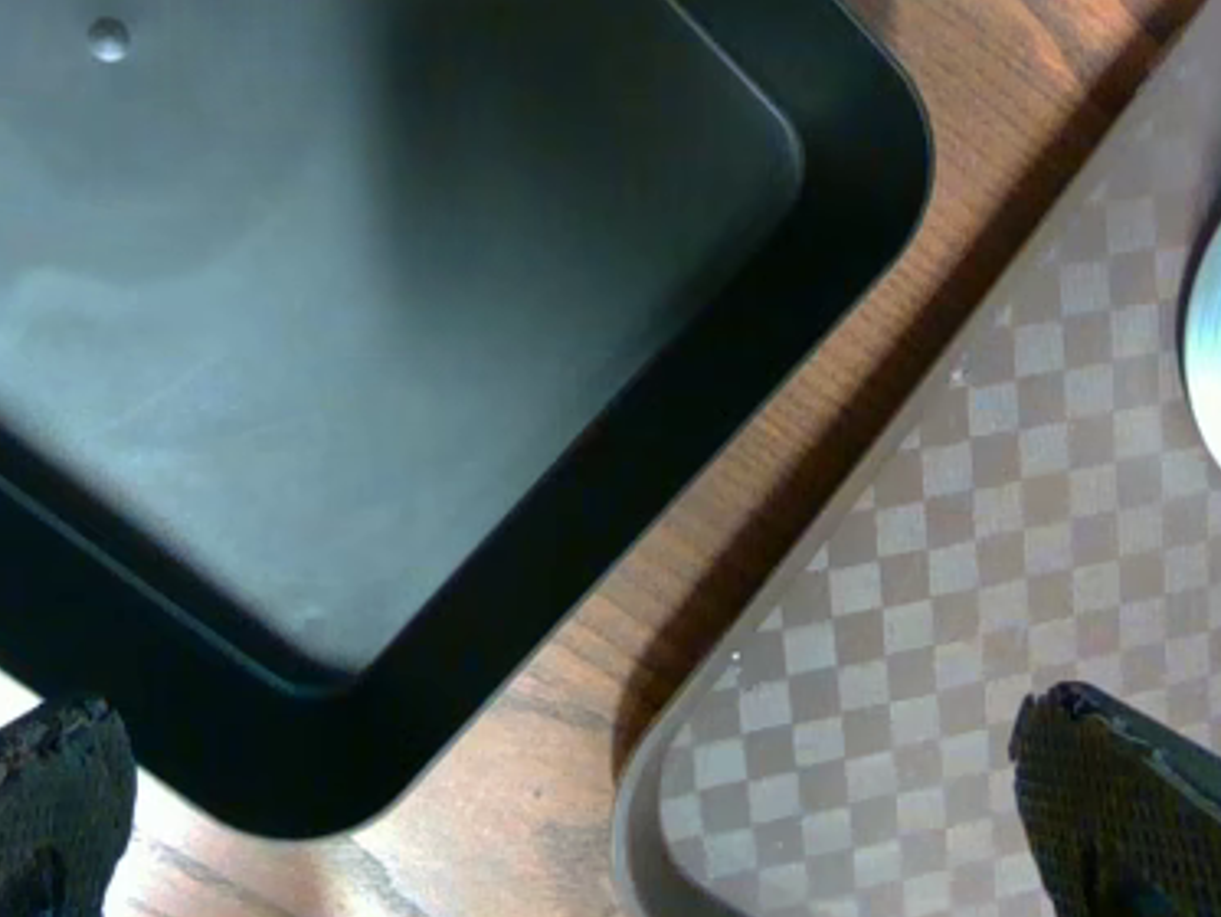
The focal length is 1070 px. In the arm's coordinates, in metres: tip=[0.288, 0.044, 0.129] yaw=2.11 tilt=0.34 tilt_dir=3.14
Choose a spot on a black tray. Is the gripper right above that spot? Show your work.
Black tray: at (165, 207)
Where the gripper would land: (444, 423)
Error right in the image ≈ -0.055 m
Error up in the image ≈ 0.046 m
Image right, in the arm's axes = (cos(yaw), sin(yaw)) = (cos(2.11), sin(2.11)) = (-0.513, 0.858)
Image up, in the arm's axes = (-sin(yaw), cos(yaw)) = (-0.858, -0.513)
Move = error right * image right + error up * image up = -0.055 * (-0.513, 0.858) + 0.046 * (-0.858, -0.513) = (-0.011, -0.071) m
Goal = tip + move = (0.288, 0.044) + (-0.011, -0.071) = (0.277, -0.027) m
Distance to move = sqrt((-0.011)^2 + (-0.071)^2) = 0.072 m
Lined up (within 0.02 m)? 0.072 >= 0.02, so no
